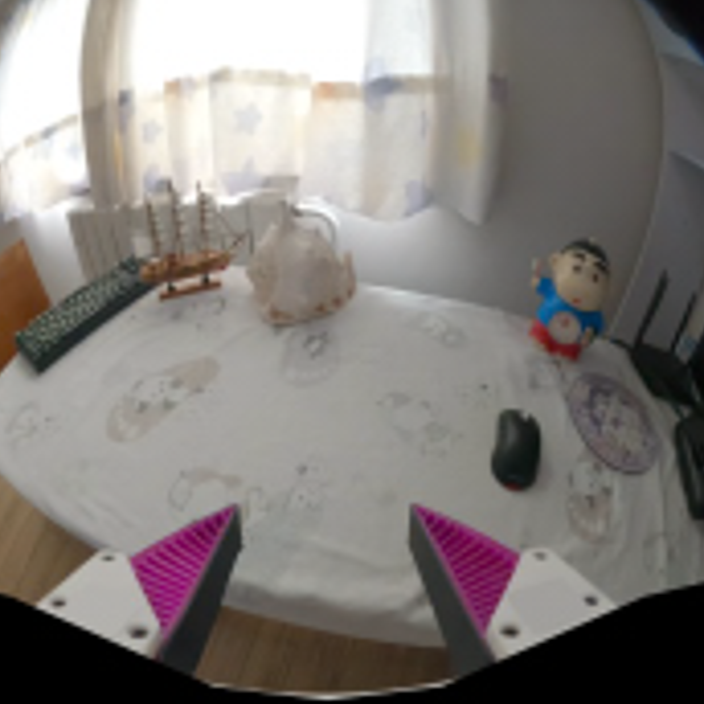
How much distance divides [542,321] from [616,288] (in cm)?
46.8

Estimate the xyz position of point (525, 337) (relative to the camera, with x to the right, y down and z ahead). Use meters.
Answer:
(0.338, -0.032, 0.638)

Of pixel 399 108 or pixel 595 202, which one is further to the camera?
pixel 595 202

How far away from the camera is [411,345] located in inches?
23.29

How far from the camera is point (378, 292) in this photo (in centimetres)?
71.3

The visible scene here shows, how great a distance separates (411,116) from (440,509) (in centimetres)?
68.6

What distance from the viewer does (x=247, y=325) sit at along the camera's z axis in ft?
1.952

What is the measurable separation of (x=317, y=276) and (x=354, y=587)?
0.457m

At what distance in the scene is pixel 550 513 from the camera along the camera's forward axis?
368 mm

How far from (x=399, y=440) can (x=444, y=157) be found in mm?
646

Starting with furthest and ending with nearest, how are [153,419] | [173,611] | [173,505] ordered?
[153,419] → [173,505] → [173,611]

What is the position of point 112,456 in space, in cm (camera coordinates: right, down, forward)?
(-30.7, 13.0, 37.1)

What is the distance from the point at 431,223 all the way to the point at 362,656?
50.23 inches

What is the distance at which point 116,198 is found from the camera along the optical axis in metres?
0.756

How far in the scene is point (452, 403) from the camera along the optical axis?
501 millimetres

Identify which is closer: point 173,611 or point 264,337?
point 173,611

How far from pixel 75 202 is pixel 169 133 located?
1.649 feet

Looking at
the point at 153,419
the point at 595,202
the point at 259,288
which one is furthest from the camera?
the point at 595,202

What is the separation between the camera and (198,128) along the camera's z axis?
69.3cm

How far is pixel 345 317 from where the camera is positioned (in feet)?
2.093

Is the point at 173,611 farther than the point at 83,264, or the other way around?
the point at 83,264

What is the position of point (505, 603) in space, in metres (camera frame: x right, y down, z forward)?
(0.043, 0.067, 0.072)

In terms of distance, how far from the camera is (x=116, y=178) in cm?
71.0
